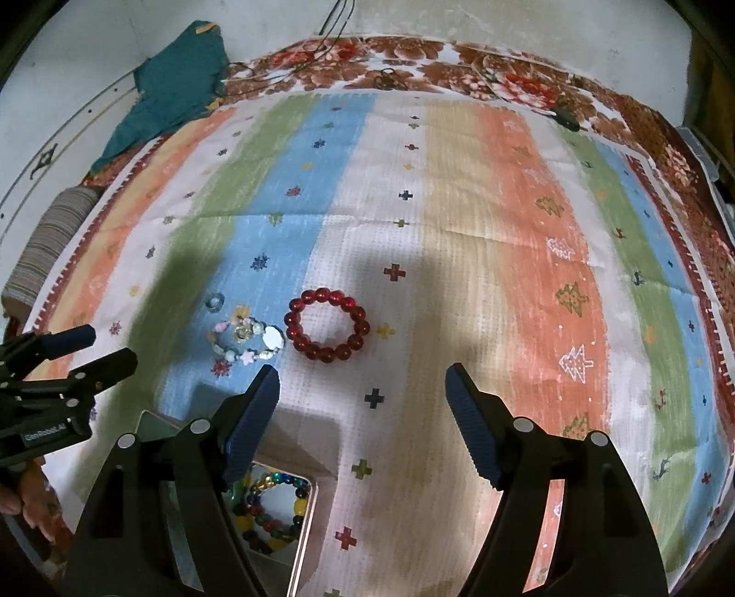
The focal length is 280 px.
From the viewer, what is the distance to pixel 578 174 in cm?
33.7

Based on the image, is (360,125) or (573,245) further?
(360,125)

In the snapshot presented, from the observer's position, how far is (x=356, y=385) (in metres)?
0.214

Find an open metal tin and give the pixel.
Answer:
[307,528]

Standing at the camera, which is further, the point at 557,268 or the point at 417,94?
the point at 417,94

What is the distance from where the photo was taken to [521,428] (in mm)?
70

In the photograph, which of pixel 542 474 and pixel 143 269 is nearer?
pixel 542 474

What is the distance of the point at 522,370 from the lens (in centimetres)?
21.0

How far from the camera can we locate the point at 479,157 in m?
0.349

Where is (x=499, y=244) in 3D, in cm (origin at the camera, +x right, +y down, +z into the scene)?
(13.9, -5.8, 26.8)

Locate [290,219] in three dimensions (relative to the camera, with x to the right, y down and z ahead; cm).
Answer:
(-8.7, -9.2, 30.6)

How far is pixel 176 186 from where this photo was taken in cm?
37.6

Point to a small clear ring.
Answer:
(215, 303)

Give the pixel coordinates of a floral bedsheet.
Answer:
[414,55]

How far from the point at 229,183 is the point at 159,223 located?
12.7 centimetres

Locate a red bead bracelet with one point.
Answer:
(326, 325)

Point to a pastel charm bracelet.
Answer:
(248,341)

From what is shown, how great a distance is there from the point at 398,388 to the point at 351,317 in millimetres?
72

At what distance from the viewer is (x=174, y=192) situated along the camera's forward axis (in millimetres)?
367

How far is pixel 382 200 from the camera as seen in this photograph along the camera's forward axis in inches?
12.17

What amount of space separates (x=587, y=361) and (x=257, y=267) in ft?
1.133

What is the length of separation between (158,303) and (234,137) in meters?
0.354
